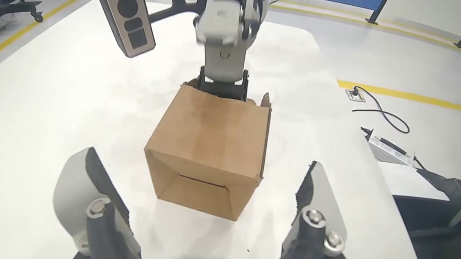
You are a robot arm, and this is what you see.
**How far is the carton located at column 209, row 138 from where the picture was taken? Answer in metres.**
~0.144 m

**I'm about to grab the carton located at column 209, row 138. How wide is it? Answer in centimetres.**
~8.4 cm

